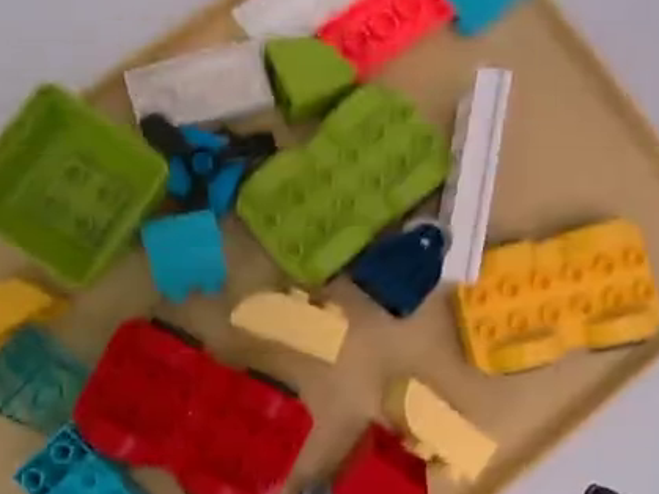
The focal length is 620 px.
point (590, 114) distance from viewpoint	33.2cm
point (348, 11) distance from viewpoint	30.9cm
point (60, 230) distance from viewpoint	25.4cm
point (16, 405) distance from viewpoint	24.9cm
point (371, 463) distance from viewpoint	25.6cm
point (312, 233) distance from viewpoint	27.2cm
